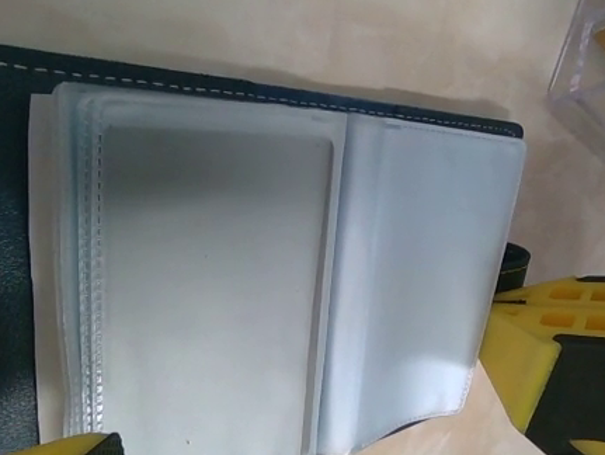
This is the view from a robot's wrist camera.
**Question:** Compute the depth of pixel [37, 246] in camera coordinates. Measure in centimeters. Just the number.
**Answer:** 10.5

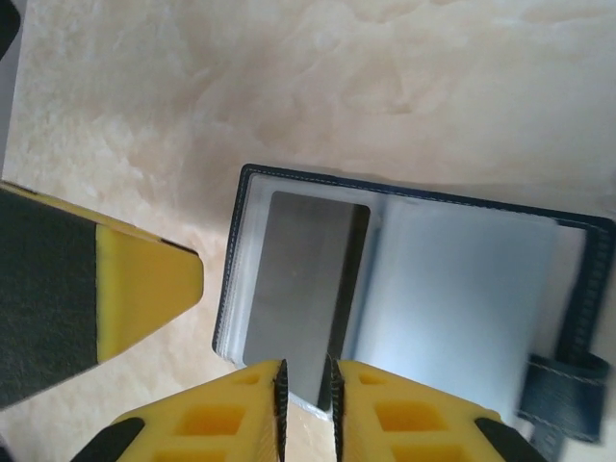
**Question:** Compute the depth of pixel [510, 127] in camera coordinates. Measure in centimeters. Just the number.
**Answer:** 13.2

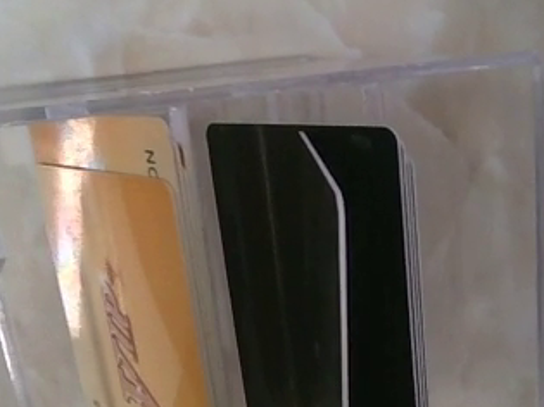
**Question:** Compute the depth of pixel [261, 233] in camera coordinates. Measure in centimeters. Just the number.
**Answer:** 13.9

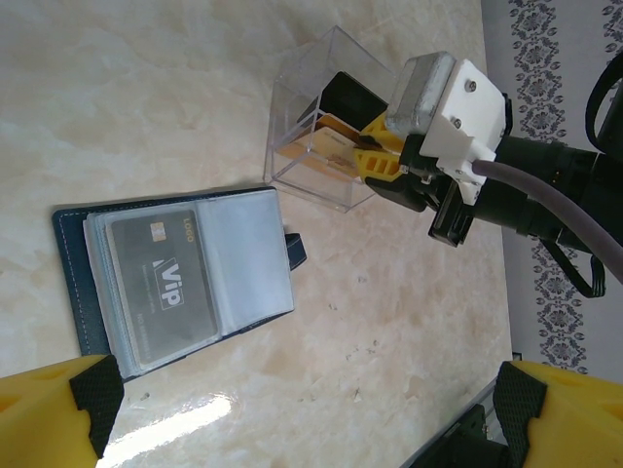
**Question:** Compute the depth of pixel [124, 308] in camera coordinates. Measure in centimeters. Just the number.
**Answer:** 21.7

